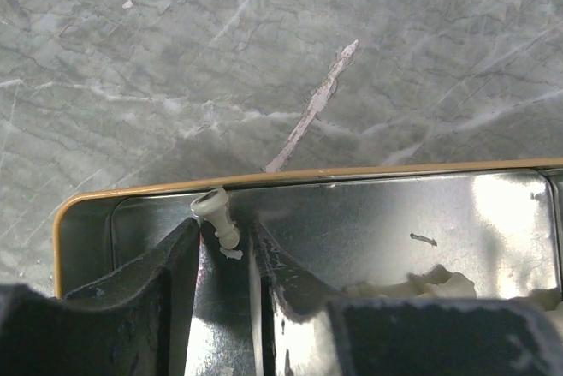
How far left or right of the fingertips is the metal tray at (x=509, y=219)?
A. right: 4.7 inches B. left: 4.7 inches

A

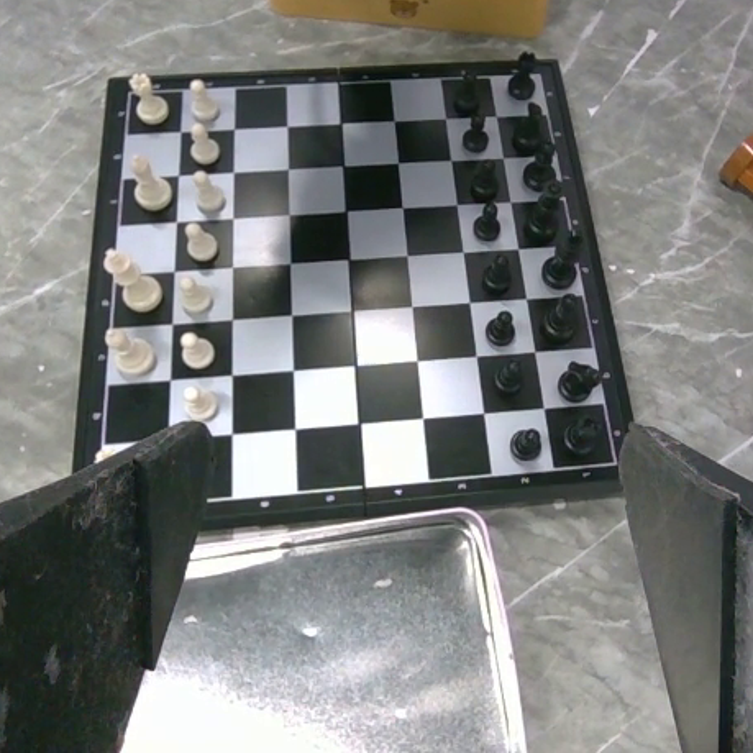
How far left or right of the fingertips is the metal tray at (x=338, y=653)?
A. right: 1.7 inches B. left: 1.7 inches

B

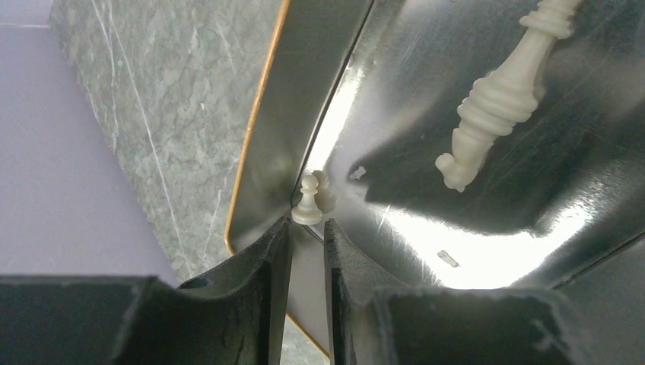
How far left or right of the fingertips is the metal tray at (x=377, y=64)?
A. left: 1.1 inches B. right: 1.1 inches

B

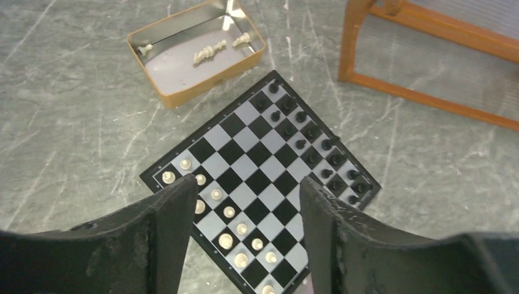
How far left or right of the fingertips is the gold-rimmed tin box at (x=164, y=44)?
A. left: 6.2 inches B. right: 6.2 inches

A

